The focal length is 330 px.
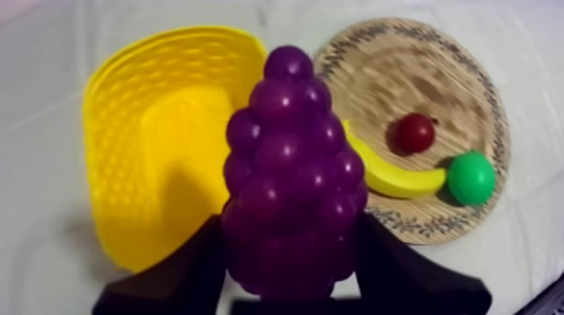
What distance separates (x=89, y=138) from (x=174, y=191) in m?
0.129

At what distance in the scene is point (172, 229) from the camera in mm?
361

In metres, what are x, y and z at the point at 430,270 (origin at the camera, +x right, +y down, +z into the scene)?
(0.042, 0.031, 0.080)

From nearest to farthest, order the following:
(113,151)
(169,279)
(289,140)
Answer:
(169,279)
(289,140)
(113,151)

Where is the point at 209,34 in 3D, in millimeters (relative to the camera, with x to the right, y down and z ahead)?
(-75, -130, 313)

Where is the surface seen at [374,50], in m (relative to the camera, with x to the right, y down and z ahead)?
(0.133, -0.156, 0.432)

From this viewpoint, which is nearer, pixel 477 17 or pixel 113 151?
pixel 113 151

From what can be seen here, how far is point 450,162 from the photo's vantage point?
0.409 metres

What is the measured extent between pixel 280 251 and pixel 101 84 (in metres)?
0.288

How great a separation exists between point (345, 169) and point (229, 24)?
377 mm

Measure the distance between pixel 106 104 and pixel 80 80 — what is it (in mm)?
136

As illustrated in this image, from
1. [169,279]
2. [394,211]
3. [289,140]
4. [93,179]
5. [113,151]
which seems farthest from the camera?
[394,211]

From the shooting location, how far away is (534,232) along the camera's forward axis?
39.3 cm

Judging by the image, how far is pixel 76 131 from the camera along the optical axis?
0.379m

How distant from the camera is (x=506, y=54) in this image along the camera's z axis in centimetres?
46.5

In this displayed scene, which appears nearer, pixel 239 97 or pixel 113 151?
pixel 113 151

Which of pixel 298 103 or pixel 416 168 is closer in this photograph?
pixel 298 103

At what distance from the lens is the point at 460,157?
1.209 ft

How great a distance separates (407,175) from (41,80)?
1.768 feet

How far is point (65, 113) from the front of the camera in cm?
38.4

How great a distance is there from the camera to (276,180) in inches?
4.45

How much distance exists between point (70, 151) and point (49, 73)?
5.65 inches

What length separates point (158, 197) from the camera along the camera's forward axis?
37.0 centimetres
